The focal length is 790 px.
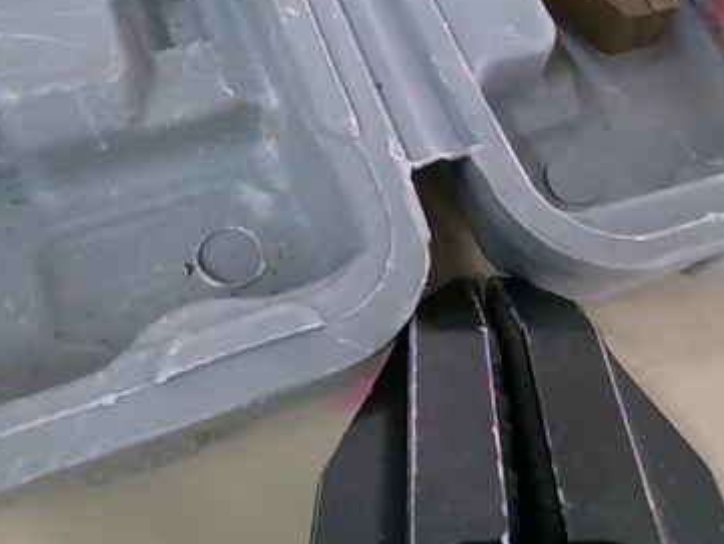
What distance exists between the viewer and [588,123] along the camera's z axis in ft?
0.352

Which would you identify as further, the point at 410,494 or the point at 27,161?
the point at 27,161

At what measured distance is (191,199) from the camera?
0.338 ft

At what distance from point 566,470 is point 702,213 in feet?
0.150

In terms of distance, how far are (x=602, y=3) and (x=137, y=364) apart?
0.077 meters

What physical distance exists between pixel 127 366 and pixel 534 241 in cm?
4.5

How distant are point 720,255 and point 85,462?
7.8 centimetres

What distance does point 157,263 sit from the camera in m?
0.100

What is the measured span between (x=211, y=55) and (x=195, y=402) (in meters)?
0.050

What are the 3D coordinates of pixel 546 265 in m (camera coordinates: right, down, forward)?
(0.022, -0.001, 0.091)

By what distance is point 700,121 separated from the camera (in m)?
0.110

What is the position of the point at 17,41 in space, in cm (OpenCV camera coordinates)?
(-4.0, -2.7, 9.3)

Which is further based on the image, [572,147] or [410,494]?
[572,147]

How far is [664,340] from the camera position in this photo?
0.358ft

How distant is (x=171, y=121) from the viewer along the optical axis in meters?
0.099

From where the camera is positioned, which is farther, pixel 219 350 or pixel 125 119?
pixel 125 119

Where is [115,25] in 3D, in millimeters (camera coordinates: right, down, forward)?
(-30, -30, 96)

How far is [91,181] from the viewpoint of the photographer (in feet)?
0.334

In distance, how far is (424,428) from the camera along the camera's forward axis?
0.068 metres

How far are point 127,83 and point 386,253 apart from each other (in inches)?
1.54

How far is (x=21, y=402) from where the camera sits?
0.072m
